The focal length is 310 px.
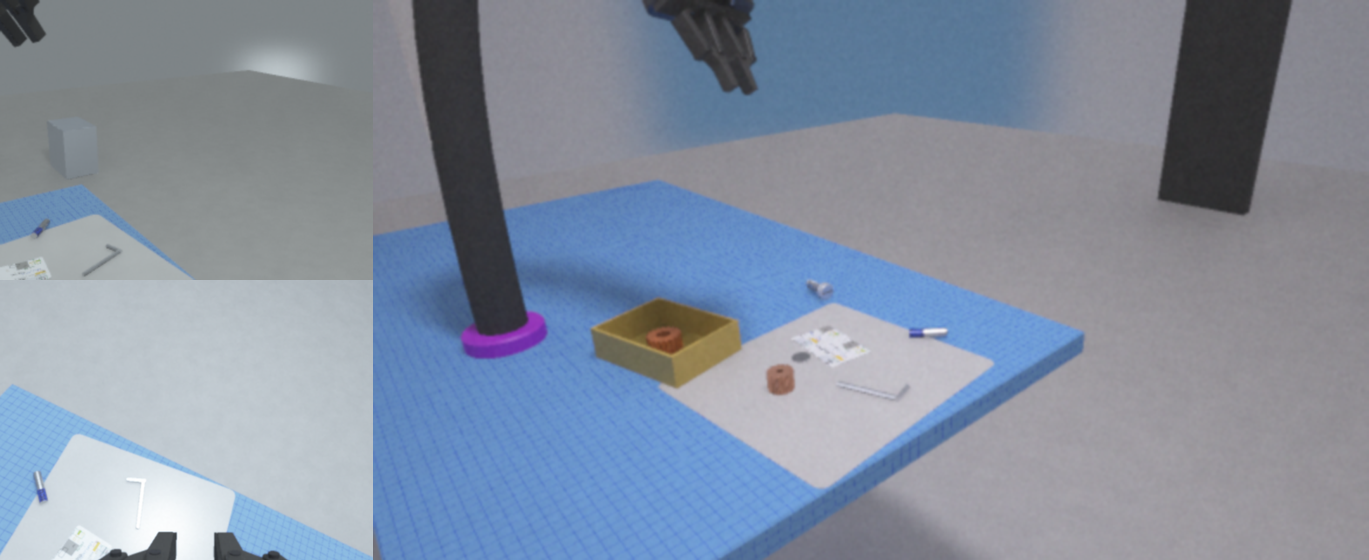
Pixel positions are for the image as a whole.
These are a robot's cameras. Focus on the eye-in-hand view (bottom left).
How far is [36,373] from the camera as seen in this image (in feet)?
4.228

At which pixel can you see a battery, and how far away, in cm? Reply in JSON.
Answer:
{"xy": [40, 487], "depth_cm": 42.8}

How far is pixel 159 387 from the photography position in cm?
136.0

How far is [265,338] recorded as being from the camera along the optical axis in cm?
163.7

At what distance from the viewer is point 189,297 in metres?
1.694

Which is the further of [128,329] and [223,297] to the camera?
[223,297]

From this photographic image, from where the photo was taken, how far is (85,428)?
0.494m

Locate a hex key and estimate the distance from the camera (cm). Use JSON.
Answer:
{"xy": [140, 499], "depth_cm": 44.7}

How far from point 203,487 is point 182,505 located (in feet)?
0.146

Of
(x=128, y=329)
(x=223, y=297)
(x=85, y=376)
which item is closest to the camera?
(x=85, y=376)

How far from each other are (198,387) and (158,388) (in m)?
0.178

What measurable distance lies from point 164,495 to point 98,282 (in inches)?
57.89

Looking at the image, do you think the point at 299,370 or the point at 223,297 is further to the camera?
the point at 223,297

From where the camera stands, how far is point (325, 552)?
1.501 feet

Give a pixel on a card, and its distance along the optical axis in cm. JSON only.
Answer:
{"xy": [80, 550], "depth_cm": 40.6}

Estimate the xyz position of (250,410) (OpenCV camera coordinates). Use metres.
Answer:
(0.288, -0.044, 1.384)

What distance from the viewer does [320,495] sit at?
122.9cm

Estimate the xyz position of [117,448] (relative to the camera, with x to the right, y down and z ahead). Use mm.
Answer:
(-105, 44, 486)

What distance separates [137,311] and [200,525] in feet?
4.379

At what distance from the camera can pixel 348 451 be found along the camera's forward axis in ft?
4.471
